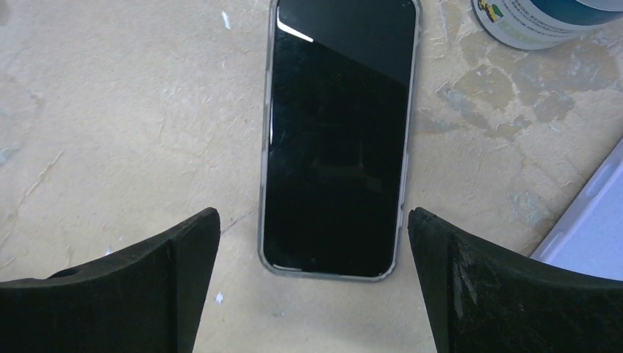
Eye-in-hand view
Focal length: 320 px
Q1. Say whether the point at <314, 168> is located less than 10 cm from the camera that shot this. (Y/N)
A1. N

Q2. Measure the straight-line distance from the point at <112, 45> to the point at <314, 168>. I need it in centimetres. Just the number.
A2. 12.9

Q3. The point at <63, 274> — depth in centimetres? Just the number.
A3. 7.7

Q4. From the camera, how far is the point at <45, 43> in centimetres? Just the number.
A4. 17.4

Q5. What's the z-distance of the point at <189, 100> from the camera in centimetres? Just the number.
A5. 17.4

Q6. Compute the depth of the point at <150, 165> in camera coordinates. I need it in centimetres. Just the number.
A6. 18.0

Q7. Report the depth value at the point at <112, 45>. I need it in centimetres. Just the number.
A7. 17.2

Q8. How far from the camera would you say the point at <262, 149> is in centimetres? Just the number.
A8. 16.6

